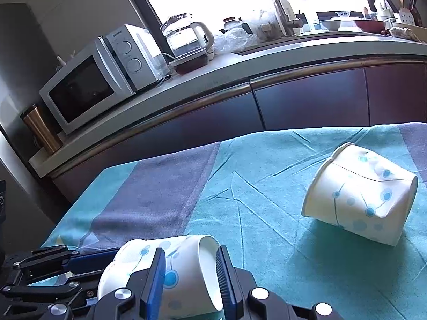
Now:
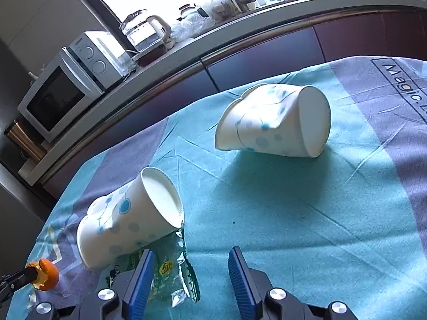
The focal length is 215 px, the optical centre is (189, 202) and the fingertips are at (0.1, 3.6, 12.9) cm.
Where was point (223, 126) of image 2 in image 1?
[315, 191]
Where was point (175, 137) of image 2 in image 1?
[231, 173]
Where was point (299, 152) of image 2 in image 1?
[387, 241]
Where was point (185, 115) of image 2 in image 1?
[242, 147]
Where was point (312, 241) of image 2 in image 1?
out of view
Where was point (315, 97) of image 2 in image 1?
[415, 185]
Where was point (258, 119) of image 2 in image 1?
[361, 197]
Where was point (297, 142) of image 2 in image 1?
[393, 234]
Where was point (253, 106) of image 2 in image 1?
[349, 175]
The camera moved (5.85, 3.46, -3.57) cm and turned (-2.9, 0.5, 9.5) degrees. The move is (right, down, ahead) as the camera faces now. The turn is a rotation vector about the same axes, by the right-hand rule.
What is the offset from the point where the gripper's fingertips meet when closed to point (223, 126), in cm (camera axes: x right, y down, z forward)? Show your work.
Match in image 1: (315, 191)
Lens distortion: too large to triangulate
Estimated depth ≈ 17.2 cm
Right of the camera ≈ 2.8 cm
Down from the camera ≈ -6.4 cm
From the fingertips = (right, down, depth) - fingertips = (2.8, -6.4, 17.2) - (0.1, 3.6, 12.9) = (2.7, -10.0, 4.3) cm
Between the fingers? no
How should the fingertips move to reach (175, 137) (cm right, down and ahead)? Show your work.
Match in image 1: (231, 173)
Lens distortion: small
Corrected for the turn = (231, 173) rotated by (2.9, -0.5, -9.5) degrees = (223, 155)
Disparity in x = 223 - 175 = 48 px
Pixels from centre = 223 - 189 = 34 px
Depth = (focal length * move right - pixels from centre * move ahead) / disparity = (215 * 5.85 - 34 * (-3.57)) / 48 = (1257.75 - (-121.38)) / 48 = 1379.13 / 48 = 28.7 cm
Right of the camera ≈ -1.9 cm
Down from the camera ≈ -9.0 cm
From the fingertips = (right, down, depth) - fingertips = (-1.9, -9.0, 28.7) - (0.1, 3.6, 12.9) = (-2.0, -12.6, 15.8) cm
Between the fingers? no
